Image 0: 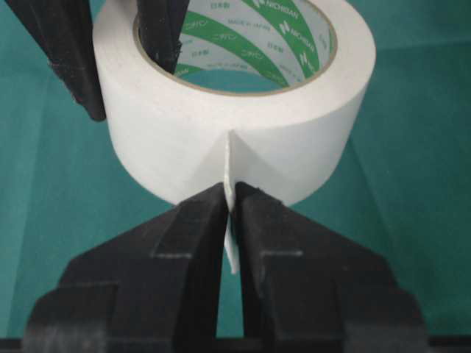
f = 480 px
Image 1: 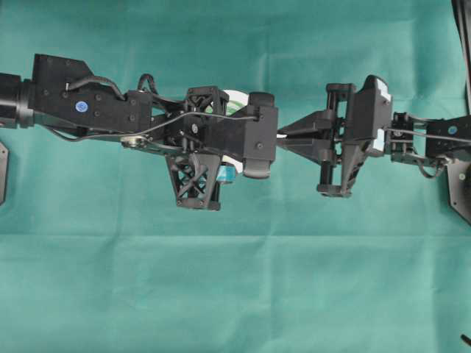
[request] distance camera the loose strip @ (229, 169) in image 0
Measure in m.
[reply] Close to 0.14 m.
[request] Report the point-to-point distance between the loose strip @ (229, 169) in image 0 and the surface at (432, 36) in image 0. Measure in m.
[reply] They're about 0.42 m apart.
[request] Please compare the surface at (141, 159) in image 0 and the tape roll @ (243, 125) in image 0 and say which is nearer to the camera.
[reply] the tape roll @ (243, 125) in image 0
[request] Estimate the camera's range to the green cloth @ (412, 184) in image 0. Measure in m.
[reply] 0.36 m from the camera.
